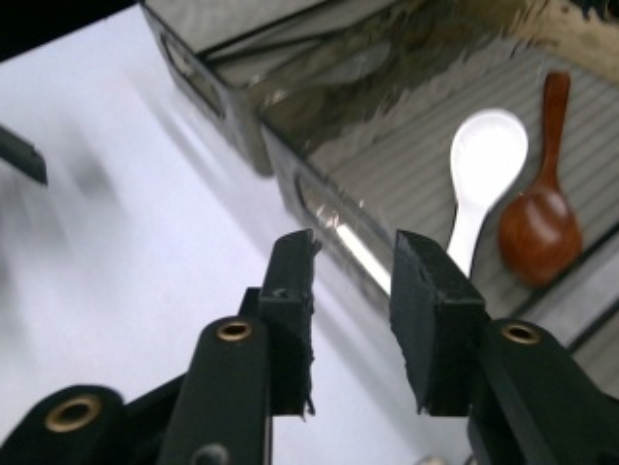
Q1. quick q: the brown wooden spoon near 542,219 farther from cam than the white spoon near 482,161? True or false?
A1. false

Q2. Quick one: depth of the spot at pixel 2,123? Answer in centimeters.
A2. 37.0

Q3. How far from the camera would you say the spot at pixel 244,258 is? Answer in centimeters.
A3. 25.4

Q4. How far into the scene is the spot at pixel 159,248, counting from the camera? Answer in centimeters.
A4. 26.7

Q5. I'd like the distance from the camera to the spot at pixel 573,138. Answer in centimeters.
A5. 27.1

Q6. Find out if the spot at pixel 455,144 is farther than 50cm from the camera
True or false?
A6. false

Q7. Has the spot at pixel 132,278 got more than 13cm of space between it and the camera? True or false?
A7. true

Q8. How far into the scene is the spot at pixel 496,216, counting from the camera? Answer in centimeters.
A8. 24.5

